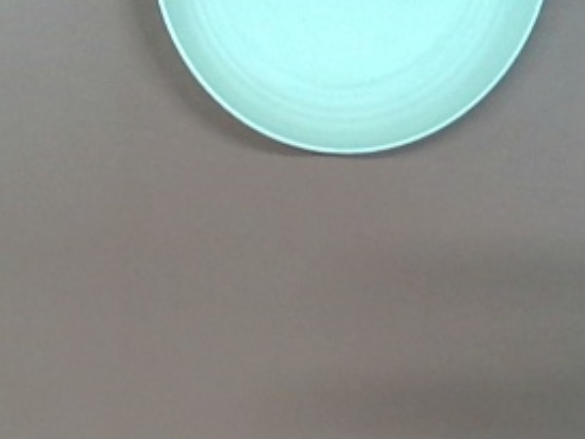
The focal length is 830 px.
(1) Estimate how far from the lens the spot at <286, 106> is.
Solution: 51.2 centimetres from the camera.
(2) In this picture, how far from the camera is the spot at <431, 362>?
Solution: I'd say 55.7 centimetres.
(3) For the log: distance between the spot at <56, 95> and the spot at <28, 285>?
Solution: They're about 12.2 centimetres apart.
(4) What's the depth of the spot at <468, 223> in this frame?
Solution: Estimated at 54.3 centimetres.
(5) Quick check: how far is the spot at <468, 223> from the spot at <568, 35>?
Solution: Roughly 12.7 centimetres in a straight line.
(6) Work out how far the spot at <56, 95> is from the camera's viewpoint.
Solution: Estimated at 50.8 centimetres.
